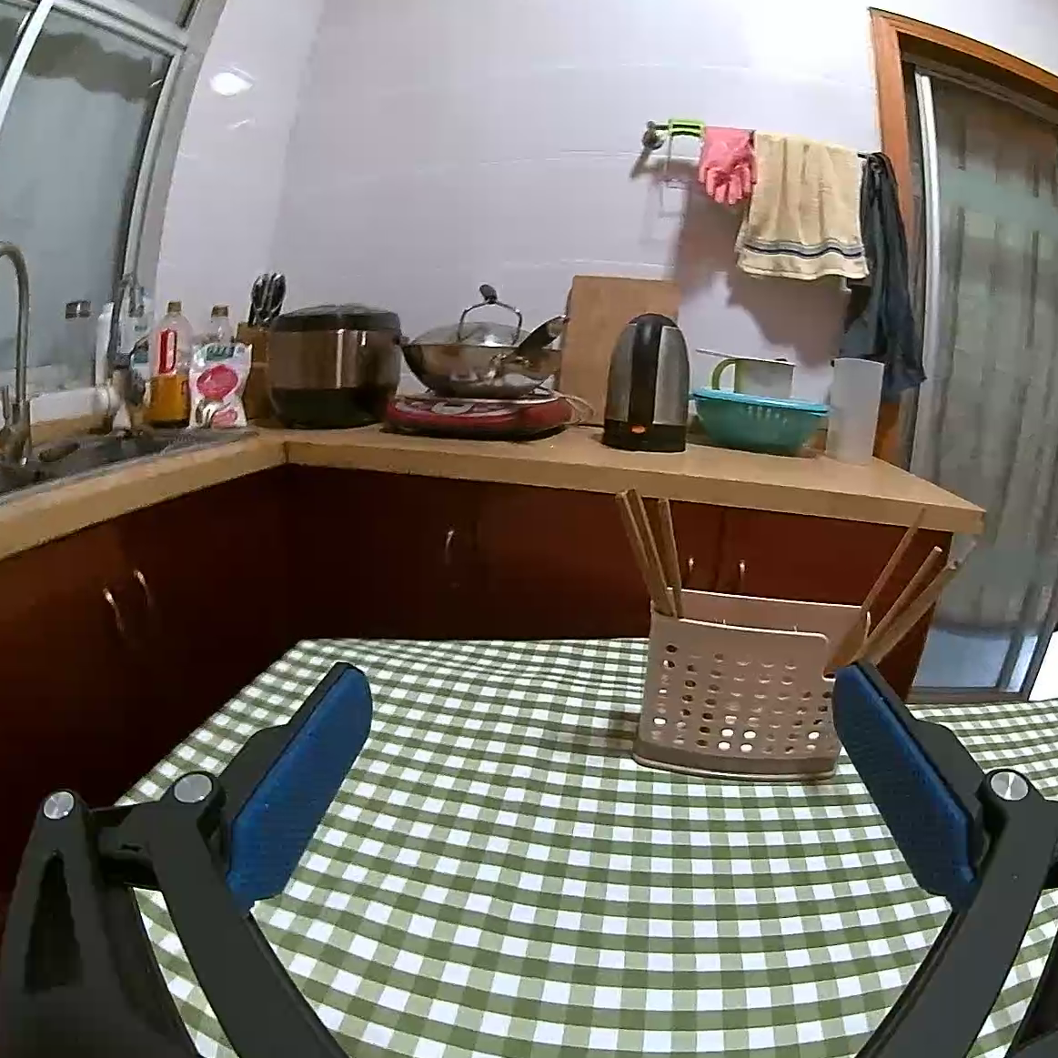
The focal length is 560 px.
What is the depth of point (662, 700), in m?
0.425
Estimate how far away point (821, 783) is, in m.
0.417
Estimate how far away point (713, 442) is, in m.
1.106
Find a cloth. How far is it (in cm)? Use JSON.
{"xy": [803, 217], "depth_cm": 106.5}
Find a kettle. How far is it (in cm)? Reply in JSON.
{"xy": [647, 402], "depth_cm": 89.2}
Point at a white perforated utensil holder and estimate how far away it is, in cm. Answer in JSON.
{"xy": [738, 694], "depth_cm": 41.0}
